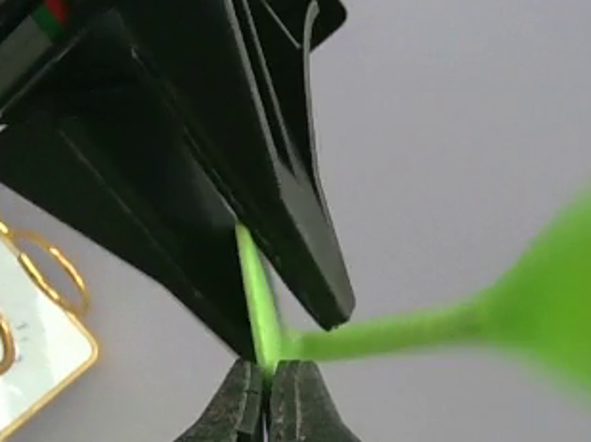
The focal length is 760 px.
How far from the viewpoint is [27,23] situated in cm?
16.1

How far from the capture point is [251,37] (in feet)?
0.562

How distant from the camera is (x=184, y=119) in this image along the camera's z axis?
15.7 centimetres

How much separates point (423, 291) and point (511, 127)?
0.168 m

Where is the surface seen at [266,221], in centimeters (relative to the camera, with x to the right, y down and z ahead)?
(-0.6, 0.0, 15.6)

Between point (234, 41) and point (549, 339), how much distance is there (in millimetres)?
101

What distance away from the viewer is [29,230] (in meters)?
0.844

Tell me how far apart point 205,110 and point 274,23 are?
56mm

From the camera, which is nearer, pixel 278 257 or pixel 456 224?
pixel 278 257

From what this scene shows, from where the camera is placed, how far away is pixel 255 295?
15.8cm

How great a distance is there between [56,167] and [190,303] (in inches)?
1.65

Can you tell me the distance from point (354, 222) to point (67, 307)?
310 millimetres

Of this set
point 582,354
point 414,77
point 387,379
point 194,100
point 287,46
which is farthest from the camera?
point 414,77

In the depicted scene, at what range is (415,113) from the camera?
0.717 meters

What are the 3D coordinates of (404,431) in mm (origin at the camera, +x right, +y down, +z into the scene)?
(96, 185, 651)

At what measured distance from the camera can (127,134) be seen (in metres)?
0.172

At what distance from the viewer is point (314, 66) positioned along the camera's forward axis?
768mm

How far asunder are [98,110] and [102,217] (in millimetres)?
24

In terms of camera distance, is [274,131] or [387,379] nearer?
[274,131]

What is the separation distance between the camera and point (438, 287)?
2.189 ft

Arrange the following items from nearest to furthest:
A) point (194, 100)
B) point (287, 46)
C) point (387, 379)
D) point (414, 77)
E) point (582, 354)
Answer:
point (194, 100) < point (582, 354) < point (287, 46) < point (387, 379) < point (414, 77)

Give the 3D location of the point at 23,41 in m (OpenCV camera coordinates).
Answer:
(-0.057, -0.038, 0.162)

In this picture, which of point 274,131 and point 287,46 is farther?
point 287,46
